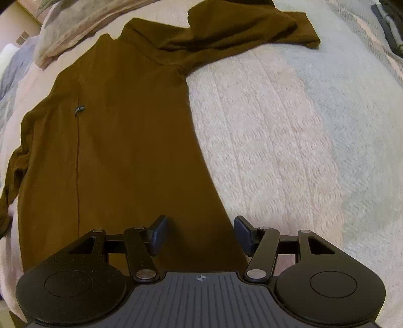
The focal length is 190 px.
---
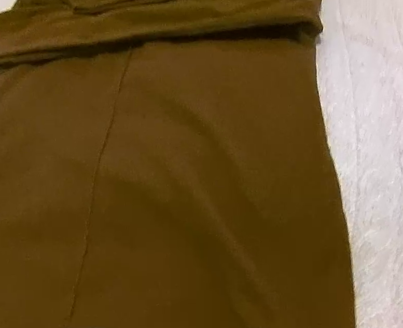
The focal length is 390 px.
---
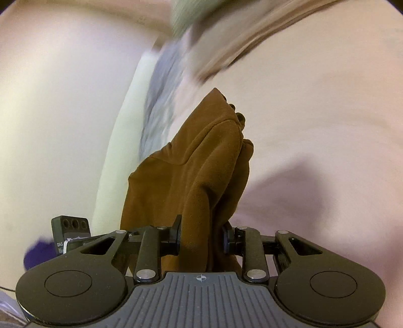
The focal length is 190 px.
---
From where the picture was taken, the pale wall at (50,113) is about 88.5 centimetres away.
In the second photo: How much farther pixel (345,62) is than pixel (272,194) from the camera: 8.3 centimetres.
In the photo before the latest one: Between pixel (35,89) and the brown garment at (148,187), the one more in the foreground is the brown garment at (148,187).
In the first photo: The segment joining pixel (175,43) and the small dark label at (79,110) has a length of 18.5 centimetres.
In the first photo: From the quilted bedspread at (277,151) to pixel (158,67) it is 19.5 centimetres.
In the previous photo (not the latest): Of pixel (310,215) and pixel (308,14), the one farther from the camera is pixel (308,14).
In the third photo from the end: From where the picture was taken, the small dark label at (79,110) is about 24.4 centimetres away.
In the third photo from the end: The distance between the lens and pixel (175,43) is 22.6 centimetres.
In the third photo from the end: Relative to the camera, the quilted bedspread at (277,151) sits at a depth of 18.2 centimetres.
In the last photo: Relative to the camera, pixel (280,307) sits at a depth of 4.1 centimetres.
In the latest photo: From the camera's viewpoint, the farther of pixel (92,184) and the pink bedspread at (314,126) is pixel (92,184).
